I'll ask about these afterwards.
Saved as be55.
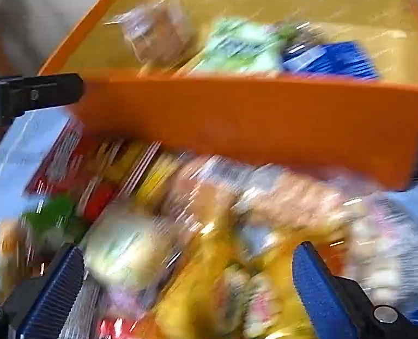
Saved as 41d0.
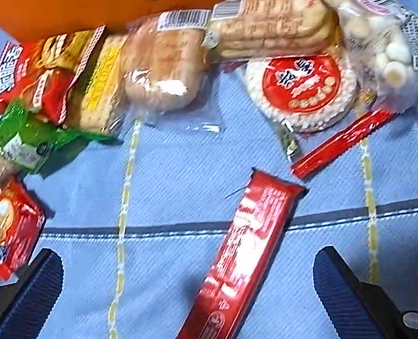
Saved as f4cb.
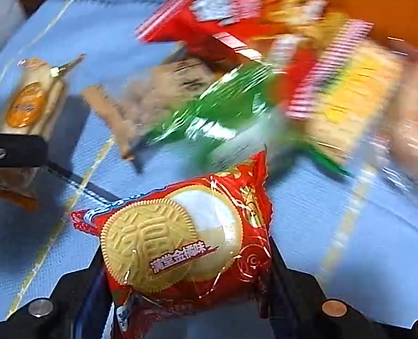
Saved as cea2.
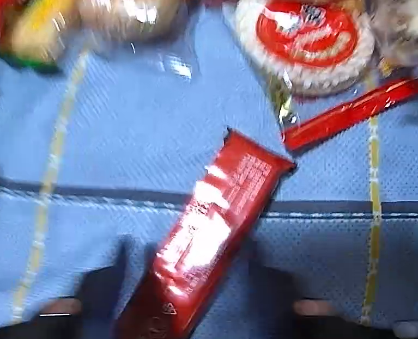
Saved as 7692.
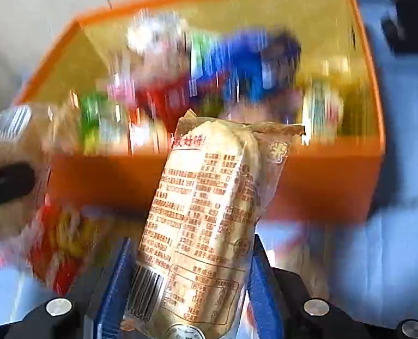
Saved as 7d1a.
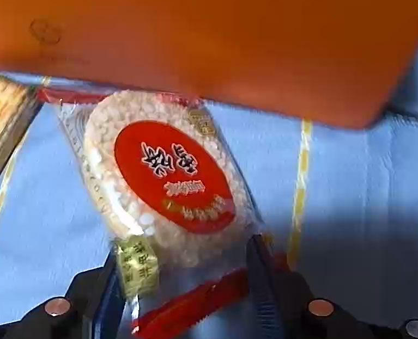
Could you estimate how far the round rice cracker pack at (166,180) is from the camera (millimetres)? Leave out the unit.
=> 128
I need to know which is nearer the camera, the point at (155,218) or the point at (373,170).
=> point at (155,218)
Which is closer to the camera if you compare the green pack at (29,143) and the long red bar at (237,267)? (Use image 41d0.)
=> long red bar
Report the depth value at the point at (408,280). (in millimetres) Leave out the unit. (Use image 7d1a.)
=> 129
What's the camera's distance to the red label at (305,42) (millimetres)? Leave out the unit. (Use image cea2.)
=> 139
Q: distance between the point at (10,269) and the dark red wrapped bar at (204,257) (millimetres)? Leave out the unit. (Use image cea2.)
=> 97
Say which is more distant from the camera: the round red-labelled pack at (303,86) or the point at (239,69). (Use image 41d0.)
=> point at (239,69)
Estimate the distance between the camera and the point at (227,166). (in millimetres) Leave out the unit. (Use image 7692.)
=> 101
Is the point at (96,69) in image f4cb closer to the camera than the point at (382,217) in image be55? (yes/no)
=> no
